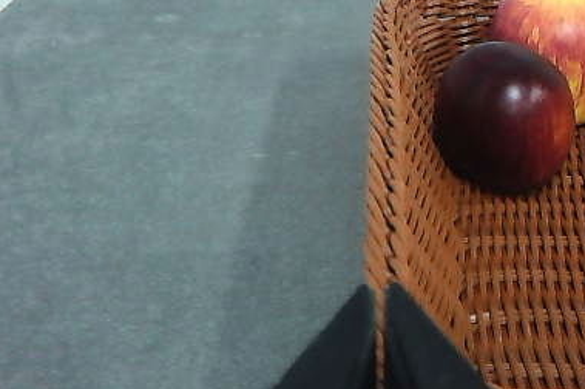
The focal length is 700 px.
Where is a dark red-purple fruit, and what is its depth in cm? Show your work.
Position in the image: (503, 108)
Edge pixels: (492, 190), (517, 44)
Apparent size = sqrt((517 - 492)**2 + (190 - 44)**2) = 148 px
True size ~ 6.6 cm
Depth = focal length * true size / apparent size = 700 * 6.6 / 148 = 31.2 cm
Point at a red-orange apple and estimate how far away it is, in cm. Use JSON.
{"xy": [565, 19], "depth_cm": 33.3}
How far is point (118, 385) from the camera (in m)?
0.249
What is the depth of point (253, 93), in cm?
42.4
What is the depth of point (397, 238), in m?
0.218
